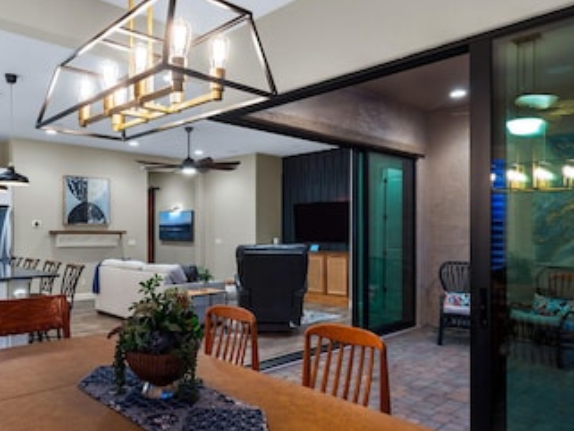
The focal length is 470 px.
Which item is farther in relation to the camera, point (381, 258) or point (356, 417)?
point (381, 258)

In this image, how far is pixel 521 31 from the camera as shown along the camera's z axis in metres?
2.39

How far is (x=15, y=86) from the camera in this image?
16.4 feet

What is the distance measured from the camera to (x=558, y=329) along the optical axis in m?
2.36

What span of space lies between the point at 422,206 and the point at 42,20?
185 inches

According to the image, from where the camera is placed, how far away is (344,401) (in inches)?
65.7

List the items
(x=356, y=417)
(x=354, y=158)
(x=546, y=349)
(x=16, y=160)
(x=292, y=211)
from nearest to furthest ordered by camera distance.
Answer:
1. (x=356, y=417)
2. (x=546, y=349)
3. (x=354, y=158)
4. (x=16, y=160)
5. (x=292, y=211)

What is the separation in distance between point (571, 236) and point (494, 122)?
65 centimetres

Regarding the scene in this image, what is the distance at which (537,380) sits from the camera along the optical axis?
2411mm

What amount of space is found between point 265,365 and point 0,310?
2.69 metres

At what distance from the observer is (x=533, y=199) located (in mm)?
2414

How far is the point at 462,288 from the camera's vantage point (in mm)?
5657

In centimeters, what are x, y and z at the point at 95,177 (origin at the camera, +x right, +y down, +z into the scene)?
(-359, -69, 852)

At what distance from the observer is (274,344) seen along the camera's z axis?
5392 mm

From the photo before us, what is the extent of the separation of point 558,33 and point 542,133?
46 cm

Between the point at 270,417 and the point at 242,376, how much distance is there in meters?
0.44

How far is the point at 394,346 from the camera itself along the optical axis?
17.4ft

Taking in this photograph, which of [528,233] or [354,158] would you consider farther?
[354,158]

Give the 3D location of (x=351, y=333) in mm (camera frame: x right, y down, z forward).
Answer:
(249, 478, 1927)

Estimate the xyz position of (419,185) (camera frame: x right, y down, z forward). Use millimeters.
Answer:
(1620, -372, 6123)

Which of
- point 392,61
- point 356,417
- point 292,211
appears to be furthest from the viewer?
point 292,211

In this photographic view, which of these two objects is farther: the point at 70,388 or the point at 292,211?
the point at 292,211

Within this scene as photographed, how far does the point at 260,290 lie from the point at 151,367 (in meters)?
4.27
